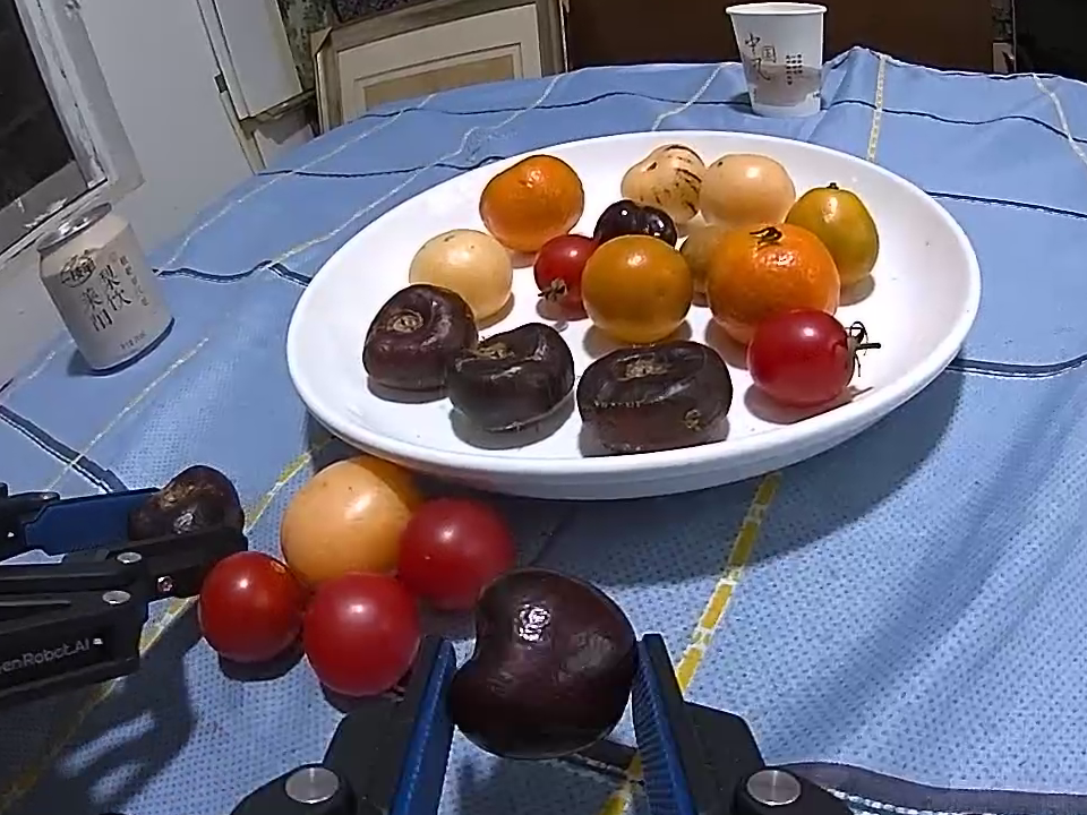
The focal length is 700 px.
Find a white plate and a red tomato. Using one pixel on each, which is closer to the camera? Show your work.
White plate: pixel (922, 302), depth ≈ 21.0 cm
Red tomato: pixel (456, 543), depth ≈ 16.8 cm
Comparison: 16.8 < 21.0
Answer: red tomato
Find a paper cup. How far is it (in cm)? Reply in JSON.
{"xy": [777, 37], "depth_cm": 39.3}
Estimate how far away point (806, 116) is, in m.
0.433
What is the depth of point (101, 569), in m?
0.152
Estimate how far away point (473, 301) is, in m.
0.259
